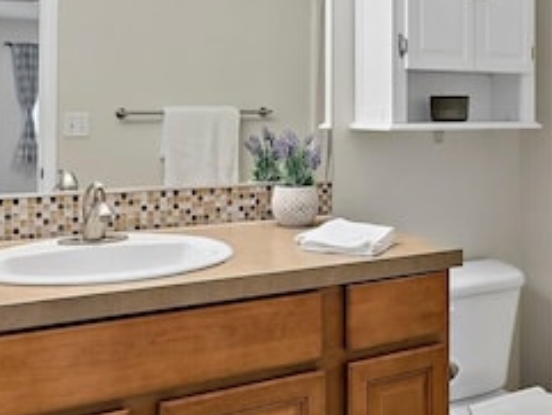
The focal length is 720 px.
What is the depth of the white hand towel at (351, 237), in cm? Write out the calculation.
Edges: (300, 233), (393, 243)
Real size ≈ 21.4 cm
Size in the image = √((393 − 300)² + (243 − 233)²) = 94 px
Distance from the camera = focal length × real size / size in the image = 720 × 21.4 / 94 = 163.9 cm
